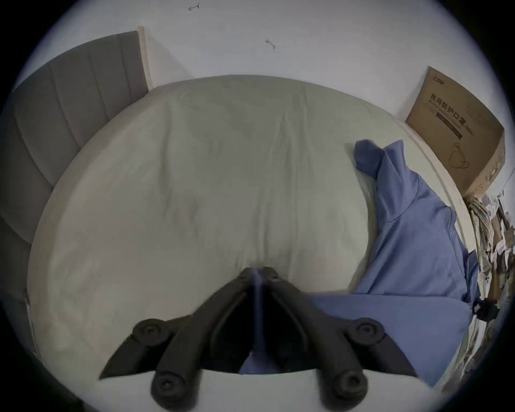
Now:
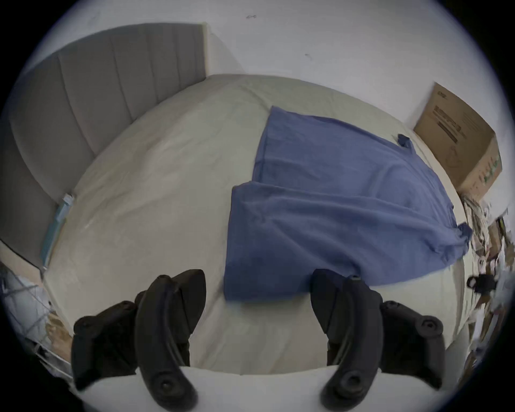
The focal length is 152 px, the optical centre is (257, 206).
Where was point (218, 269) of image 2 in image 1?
out of view
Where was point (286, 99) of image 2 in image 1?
[212, 113]
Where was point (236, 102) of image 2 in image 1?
[131, 145]
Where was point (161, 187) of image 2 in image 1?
out of view
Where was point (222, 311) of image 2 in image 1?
out of view
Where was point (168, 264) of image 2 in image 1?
out of view
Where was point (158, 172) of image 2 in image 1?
out of view
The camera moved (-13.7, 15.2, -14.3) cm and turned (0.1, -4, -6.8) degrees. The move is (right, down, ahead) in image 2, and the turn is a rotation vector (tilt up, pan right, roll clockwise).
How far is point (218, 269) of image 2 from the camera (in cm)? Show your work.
In image 1: out of view, so can't triangulate
Estimated depth: about 13.1 cm
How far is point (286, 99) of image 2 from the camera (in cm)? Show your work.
In image 1: (212, 113)
Lens distortion: too large to triangulate
Estimated depth: about 39.6 cm
